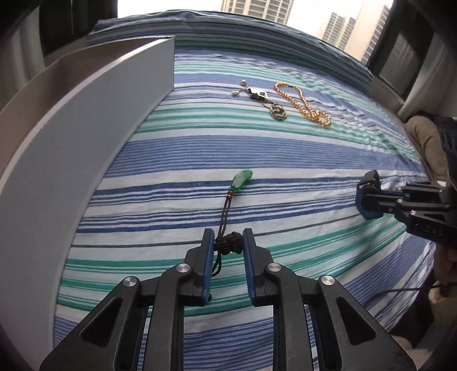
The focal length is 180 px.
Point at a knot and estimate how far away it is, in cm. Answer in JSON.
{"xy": [227, 244], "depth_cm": 11.9}
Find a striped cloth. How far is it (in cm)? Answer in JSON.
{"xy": [164, 187], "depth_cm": 16.5}
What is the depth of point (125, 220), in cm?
14.1
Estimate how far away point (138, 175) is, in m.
0.167
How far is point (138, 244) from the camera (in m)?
0.133
